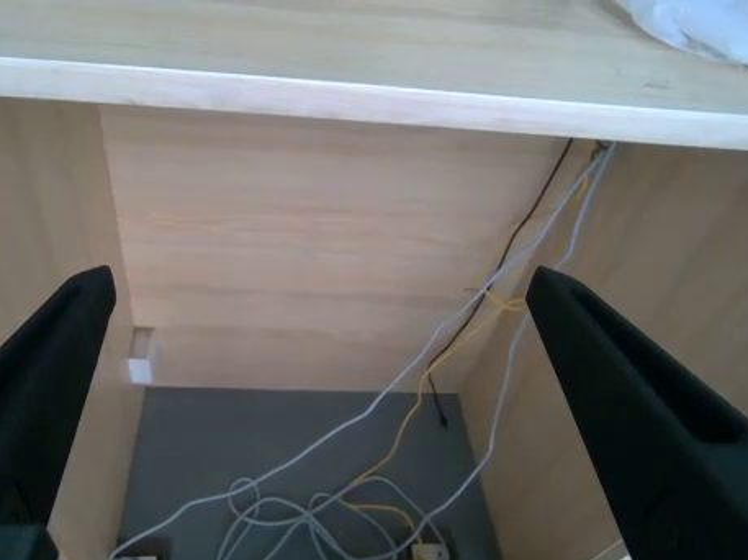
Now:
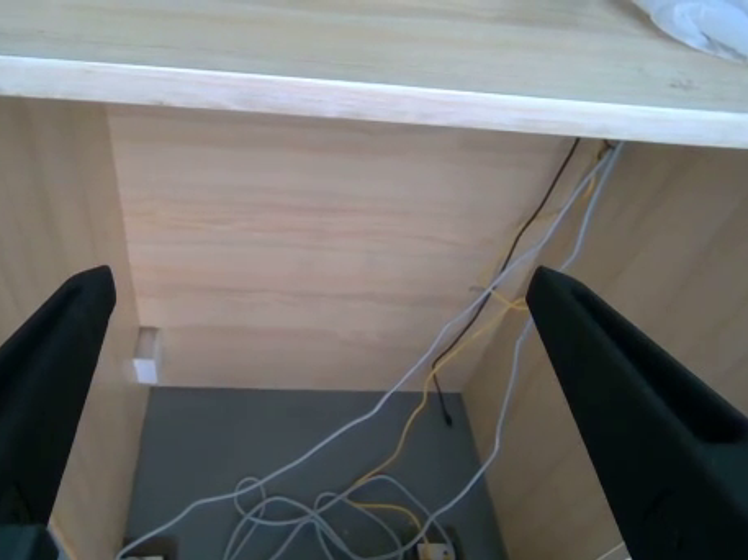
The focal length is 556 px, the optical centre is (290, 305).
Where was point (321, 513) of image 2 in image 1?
[315, 513]
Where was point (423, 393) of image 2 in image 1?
[417, 394]
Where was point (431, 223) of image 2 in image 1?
[425, 223]
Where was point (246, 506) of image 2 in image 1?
[240, 507]
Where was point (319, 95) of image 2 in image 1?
[292, 94]
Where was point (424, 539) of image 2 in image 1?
[418, 540]
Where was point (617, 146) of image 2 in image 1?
[610, 146]
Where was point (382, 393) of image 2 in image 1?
[376, 394]
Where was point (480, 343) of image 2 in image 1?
[475, 343]
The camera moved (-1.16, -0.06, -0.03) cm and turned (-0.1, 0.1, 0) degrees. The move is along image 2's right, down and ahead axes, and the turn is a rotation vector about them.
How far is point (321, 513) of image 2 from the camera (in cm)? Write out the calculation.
In image 1: (315, 513)
Lens distortion: small
Corrected for the turn = (315, 513) rotated by (0.1, -0.1, 0) degrees = (314, 512)
Disparity in x = 314 - 321 = -7 px, too small to triangulate
Estimated depth: about 109.0 cm
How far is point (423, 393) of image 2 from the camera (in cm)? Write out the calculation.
In image 1: (417, 394)
Lens distortion: small
Corrected for the turn = (417, 394) rotated by (0.1, -0.1, 0) degrees = (416, 393)
Disparity in x = 416 - 423 = -7 px, too small to triangulate
Estimated depth: about 127.5 cm
